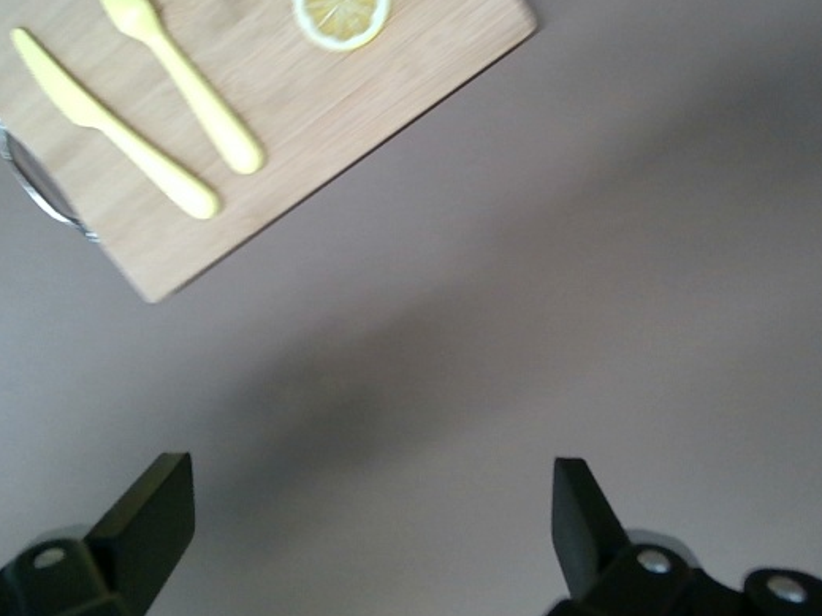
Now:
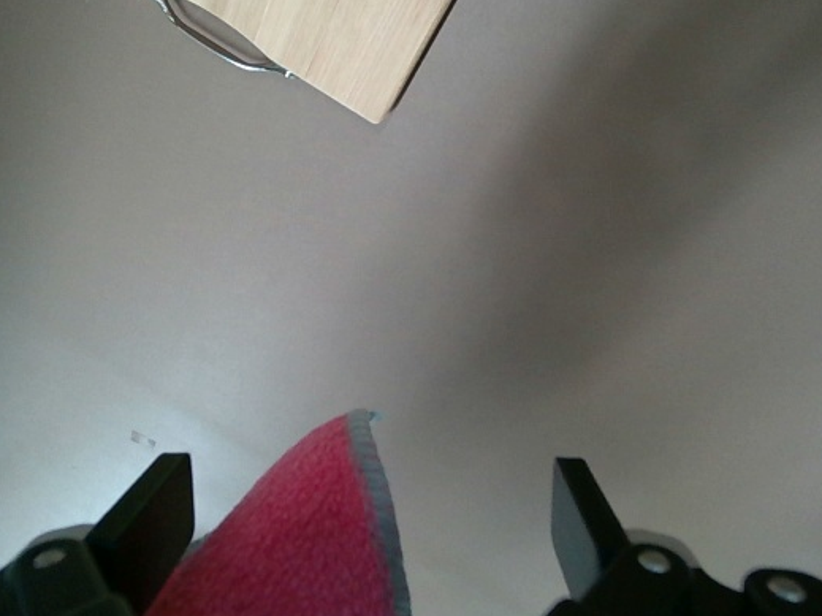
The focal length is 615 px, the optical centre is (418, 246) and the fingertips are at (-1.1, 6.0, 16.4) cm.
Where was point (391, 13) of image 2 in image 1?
[192, 234]
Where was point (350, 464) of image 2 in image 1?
out of view
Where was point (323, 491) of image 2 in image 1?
out of view
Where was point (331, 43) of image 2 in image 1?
[138, 232]
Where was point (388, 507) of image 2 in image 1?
out of view
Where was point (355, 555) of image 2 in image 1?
out of view
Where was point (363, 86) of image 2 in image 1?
[152, 272]
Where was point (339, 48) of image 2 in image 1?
[144, 238]
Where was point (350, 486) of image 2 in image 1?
out of view
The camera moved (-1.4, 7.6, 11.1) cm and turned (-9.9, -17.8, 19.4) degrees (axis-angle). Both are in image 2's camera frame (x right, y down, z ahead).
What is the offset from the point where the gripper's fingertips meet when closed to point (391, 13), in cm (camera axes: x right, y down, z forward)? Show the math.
Same point in image 1: (192, 234)
Lens distortion: small
With the camera's turn undone = (192, 234) rotated by (9.9, 17.8, -19.4) degrees = (379, 173)
Disparity in y = 173 - 13 = 160 px
Pixels from centre = 173 - 246 = -73 px
Depth = (focal length * move down - pixels from centre * move ahead) / disparity = (615 * 7.6 - (-73) * 11.1) / 160 = (4674 - (-810.3)) / 160 = 5484.3 / 160 = 34.3 cm
Right of the camera = (x - centre x) * depth / focal length = (391 - 418) * 34.3 / 615 = -1.5 cm
Down from the camera = (y - centre y) * depth / focal length = (13 - 246) * 34.3 / 615 = -13.0 cm
Offset = (right, down, depth) - fingertips = (-1.5, -13.0, 34.3) - (-1.1, 6.0, 16.4) = (-0.4, -19.0, 17.9) cm
Between the fingers? no
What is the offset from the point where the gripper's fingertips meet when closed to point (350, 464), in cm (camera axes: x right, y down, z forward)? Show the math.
Same point in image 1: out of view, so can't triangulate
Estimated depth ≈ 15.3 cm
Right of the camera = (x - centre x) * depth / focal length = (350 - 418) * 15.3 / 615 = -1.7 cm
Down from the camera = (y - centre y) * depth / focal length = (464 - 246) * 15.3 / 615 = 5.4 cm
Offset = (right, down, depth) - fingertips = (-1.7, 5.4, 15.3) - (-1.1, 6.0, 16.4) = (-0.6, -0.6, -1.1) cm
Between the fingers? yes
